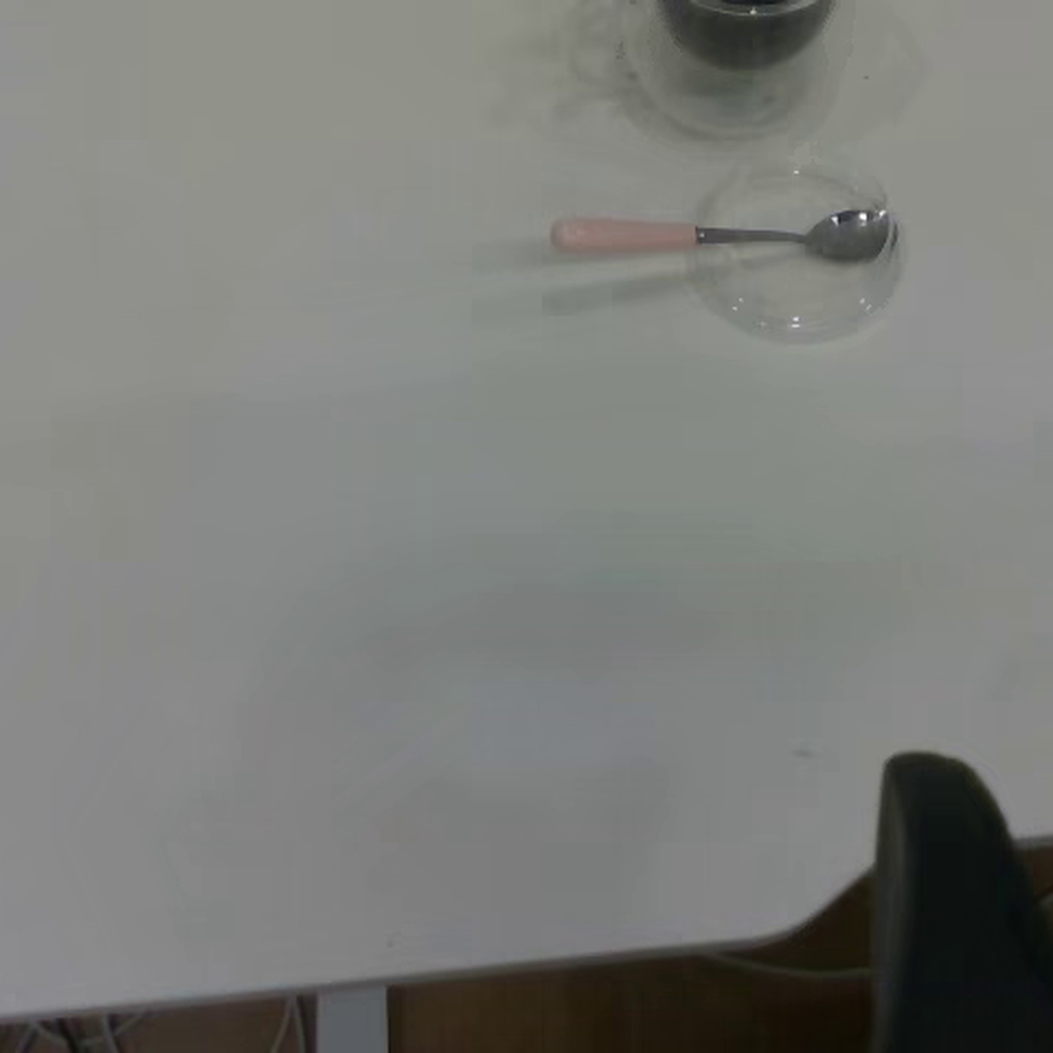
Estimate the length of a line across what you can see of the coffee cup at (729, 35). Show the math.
Actual size ≈ 5.7 cm
Opposite edges: (674, 35), (814, 35)
Size in the image = 814 - 674 = 140 px
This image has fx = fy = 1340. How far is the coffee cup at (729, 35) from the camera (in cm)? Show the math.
Depth = focal length * actual size / size in the image = 1340 * 5.7 / 140 = 54.6 cm
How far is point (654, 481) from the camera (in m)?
0.517
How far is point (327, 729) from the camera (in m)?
0.473
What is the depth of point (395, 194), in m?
0.575
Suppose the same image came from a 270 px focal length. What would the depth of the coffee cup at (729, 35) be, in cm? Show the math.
Depth = focal length * actual size / size in the image = 270 * 5.7 / 140 = 11.0 cm
